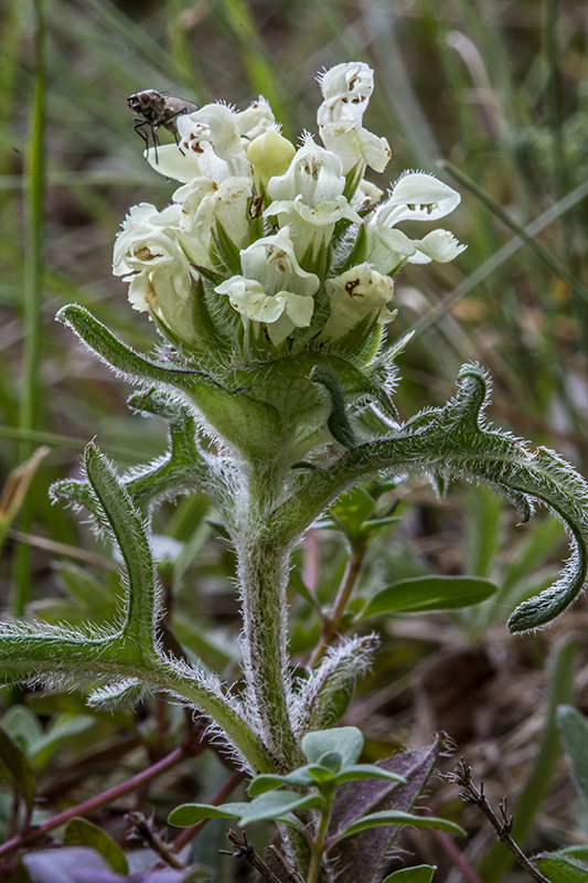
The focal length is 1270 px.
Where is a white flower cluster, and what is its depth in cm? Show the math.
Location: (279, 221)
Opposite edges: (114, 257), (455, 191)
Apparent span = sqrt((455 - 114)^2 + (257 - 191)^2) = 347 px
True span: about 3.0 cm
Depth = focal length * true span / apparent span = 1270 * 3.0 / 347 = 11.0 cm
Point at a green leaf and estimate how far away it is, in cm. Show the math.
Location: (192, 382)
Opposite edges: (57, 314), (278, 442)
Apparent span = sqrt((278 - 57)^2 + (442 - 314)^2) = 255 px
True span: about 2.2 cm
Depth = focal length * true span / apparent span = 1270 * 2.2 / 255 = 11.0 cm
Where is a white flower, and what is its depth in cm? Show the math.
Location: (157, 268)
Opposite edges: (136, 205), (186, 342)
Apparent span = sqrt((186 - 136)^2 + (342 - 205)^2) = 146 px
True span: about 1.3 cm
Depth = focal length * true span / apparent span = 1270 * 1.3 / 146 = 11.3 cm
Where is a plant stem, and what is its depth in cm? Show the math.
Location: (268, 641)
Opposite edges: (257, 538), (281, 765)
Apparent span = sqrt((281 - 257)^2 + (765 - 538)^2) = 228 px
True span: about 2.0 cm
Depth = focal length * true span / apparent span = 1270 * 2.0 / 228 = 11.1 cm
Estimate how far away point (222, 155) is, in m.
0.115
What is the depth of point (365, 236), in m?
0.111
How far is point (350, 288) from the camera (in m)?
0.105
